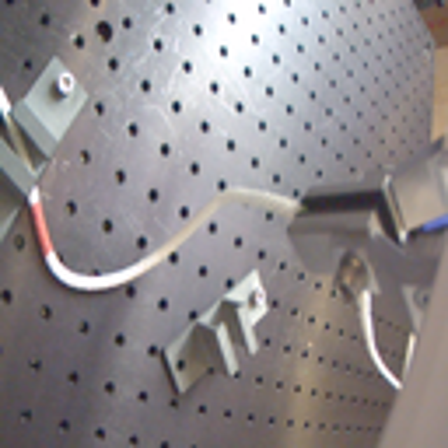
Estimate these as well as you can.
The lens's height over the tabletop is 22 cm.
